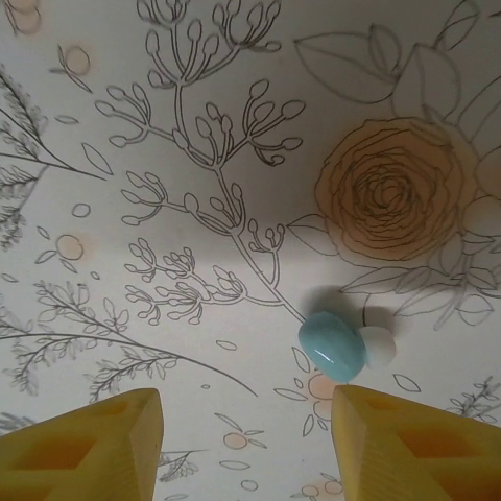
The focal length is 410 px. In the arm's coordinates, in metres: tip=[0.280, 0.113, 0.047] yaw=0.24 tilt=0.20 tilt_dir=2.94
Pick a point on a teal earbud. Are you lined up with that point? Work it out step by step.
Teal earbud: pixel (332, 348)
Where the gripper would land: (266, 324)
Error right in the image ≈ 0.019 m
Error up in the image ≈ 0.002 m
Image right, in the arm's axes = (cos(yaw), sin(yaw)) = (cos(0.24), sin(0.24)) = (0.971, 0.238)
Image up, in the arm's axes = (-sin(yaw), cos(yaw)) = (-0.238, 0.971)
Move = error right × image right + error up × image up = 0.019 × (0.971, 0.238) + 0.002 × (-0.238, 0.971) = (0.018, 0.006) m
Target = tip + move = (0.280, 0.113) + (0.018, 0.006) = (0.298, 0.119) m
Distance to move = √(0.018² + 0.006²) = 0.019 m
Lined up (within 0.02 m)? 0.019 < 0.02, so yes
